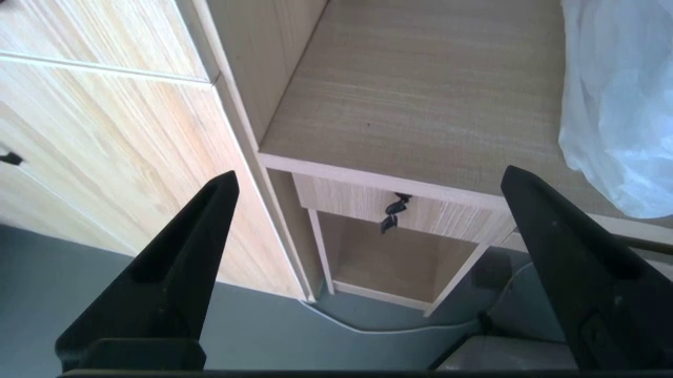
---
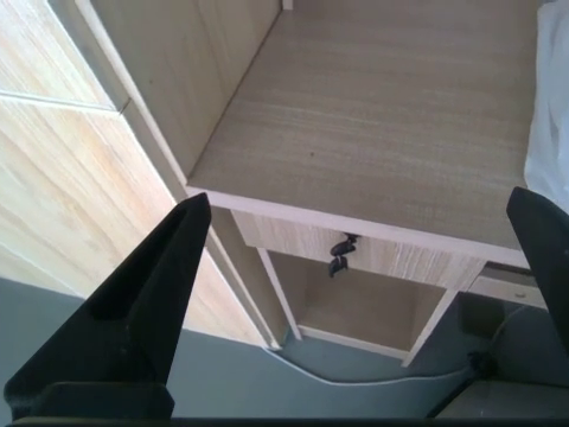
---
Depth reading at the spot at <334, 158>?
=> 0.417 meters or so.
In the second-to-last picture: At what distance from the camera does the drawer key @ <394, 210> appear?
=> That's 0.423 meters.
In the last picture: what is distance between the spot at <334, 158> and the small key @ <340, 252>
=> Just about 0.102 meters.
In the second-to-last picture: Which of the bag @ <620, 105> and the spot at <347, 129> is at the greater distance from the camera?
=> The spot at <347, 129> is the farther one.
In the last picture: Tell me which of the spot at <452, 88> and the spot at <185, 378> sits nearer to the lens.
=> That's the spot at <452, 88>.
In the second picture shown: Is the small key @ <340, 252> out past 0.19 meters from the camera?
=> Yep.
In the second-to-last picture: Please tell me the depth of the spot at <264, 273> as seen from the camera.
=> It's 0.806 meters away.
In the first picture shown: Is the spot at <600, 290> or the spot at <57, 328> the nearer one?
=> That's the spot at <600, 290>.
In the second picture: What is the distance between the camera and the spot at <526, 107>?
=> Somewhere near 0.426 meters.
